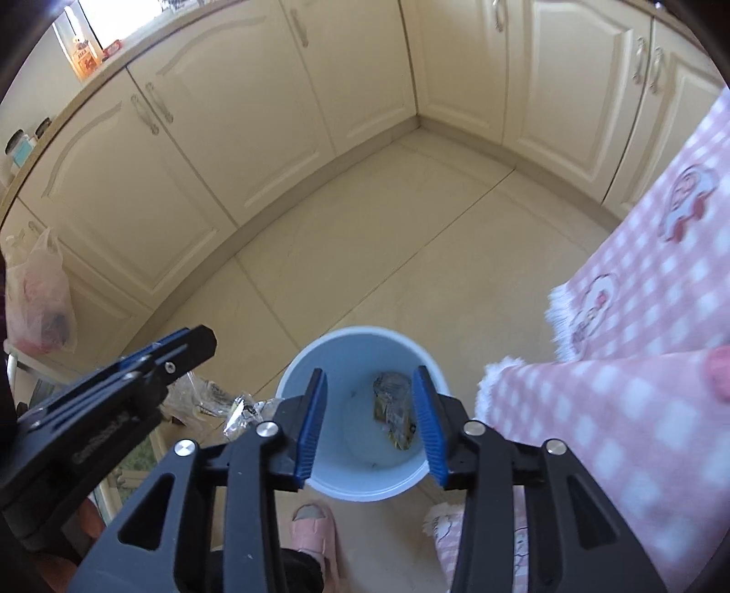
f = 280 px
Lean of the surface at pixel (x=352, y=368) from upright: 6°
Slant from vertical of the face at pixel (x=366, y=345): 5°
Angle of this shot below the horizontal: 59°
